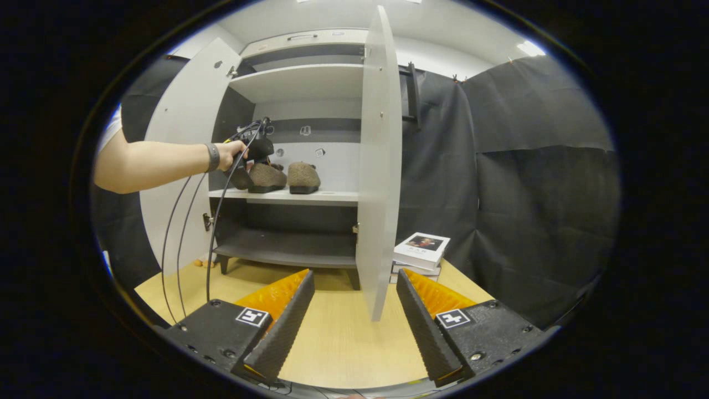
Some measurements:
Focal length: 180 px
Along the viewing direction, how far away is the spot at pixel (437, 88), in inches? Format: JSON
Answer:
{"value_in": 32.3}
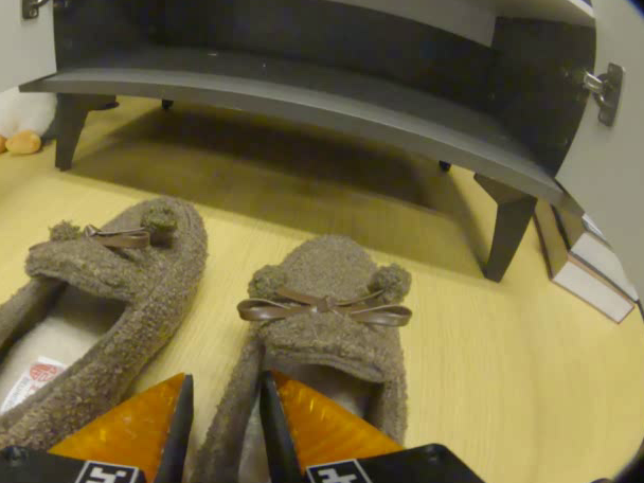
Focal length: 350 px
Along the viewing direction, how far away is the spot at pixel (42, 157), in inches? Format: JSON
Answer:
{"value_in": 12.0}
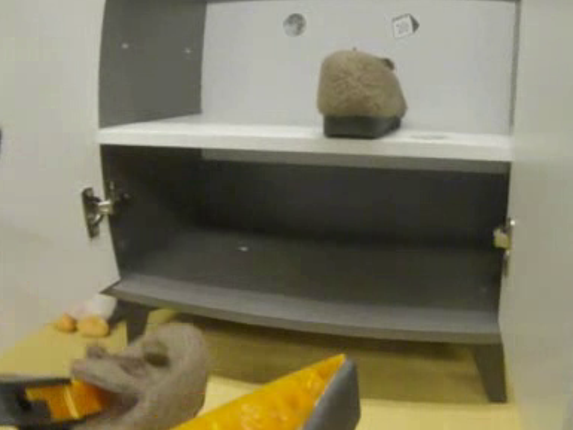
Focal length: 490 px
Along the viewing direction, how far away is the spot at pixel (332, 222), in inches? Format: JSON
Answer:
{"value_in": 29.3}
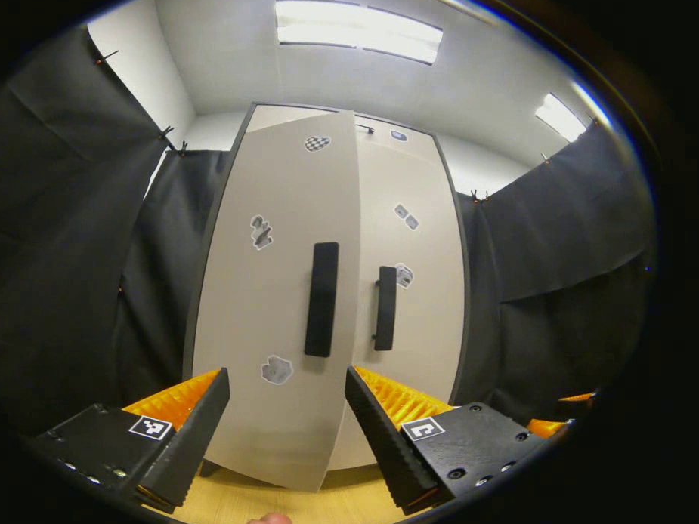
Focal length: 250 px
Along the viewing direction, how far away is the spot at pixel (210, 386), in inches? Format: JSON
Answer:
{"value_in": 3.9}
